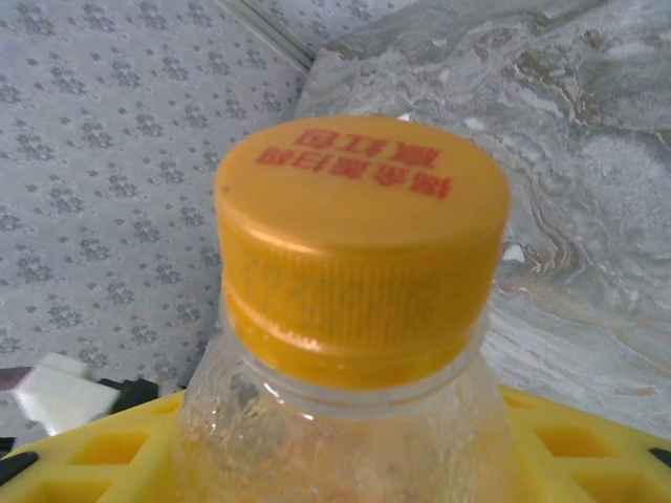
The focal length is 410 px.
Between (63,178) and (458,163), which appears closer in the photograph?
(458,163)

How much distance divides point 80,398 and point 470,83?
52.5 centimetres

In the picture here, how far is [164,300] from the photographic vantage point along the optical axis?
75.2 centimetres

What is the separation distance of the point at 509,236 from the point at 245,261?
0.39 metres

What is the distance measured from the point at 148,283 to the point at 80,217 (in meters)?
0.16

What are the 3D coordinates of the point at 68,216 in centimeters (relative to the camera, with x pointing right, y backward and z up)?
(-42.3, -64.0, 5.6)

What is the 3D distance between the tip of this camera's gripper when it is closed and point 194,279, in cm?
74.5

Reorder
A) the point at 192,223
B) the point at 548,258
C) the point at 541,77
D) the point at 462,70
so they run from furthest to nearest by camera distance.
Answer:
the point at 192,223 > the point at 462,70 > the point at 541,77 > the point at 548,258

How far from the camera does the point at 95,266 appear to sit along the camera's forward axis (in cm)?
67.2

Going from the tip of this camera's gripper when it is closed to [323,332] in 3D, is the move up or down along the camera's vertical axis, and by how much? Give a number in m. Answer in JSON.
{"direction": "up", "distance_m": 0.024}

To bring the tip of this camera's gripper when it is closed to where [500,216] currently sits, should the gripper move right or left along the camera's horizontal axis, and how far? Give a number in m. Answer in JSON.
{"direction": "right", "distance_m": 0.023}

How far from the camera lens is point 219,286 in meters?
0.82

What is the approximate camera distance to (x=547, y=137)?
0.41 metres

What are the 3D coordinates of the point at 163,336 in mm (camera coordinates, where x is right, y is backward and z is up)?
(-323, -757, -158)

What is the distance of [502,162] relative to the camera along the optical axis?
1.435 ft

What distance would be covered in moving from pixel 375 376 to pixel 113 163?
0.74 meters

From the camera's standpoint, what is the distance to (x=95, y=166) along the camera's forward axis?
0.66m

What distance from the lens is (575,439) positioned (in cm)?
7.1

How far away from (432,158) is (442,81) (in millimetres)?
540

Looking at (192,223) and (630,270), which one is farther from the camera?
(192,223)

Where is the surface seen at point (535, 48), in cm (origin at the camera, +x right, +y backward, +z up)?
(22.5, -46.0, 23.1)

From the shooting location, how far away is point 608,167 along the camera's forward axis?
1.177ft

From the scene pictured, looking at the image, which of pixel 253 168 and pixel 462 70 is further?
pixel 462 70

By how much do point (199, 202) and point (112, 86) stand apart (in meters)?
0.24

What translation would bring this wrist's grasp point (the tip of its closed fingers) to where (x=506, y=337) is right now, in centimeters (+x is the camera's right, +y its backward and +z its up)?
(15.3, -27.7, -4.3)

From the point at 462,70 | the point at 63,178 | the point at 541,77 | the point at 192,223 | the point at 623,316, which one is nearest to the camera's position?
the point at 623,316

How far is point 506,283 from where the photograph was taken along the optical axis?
38.8 centimetres
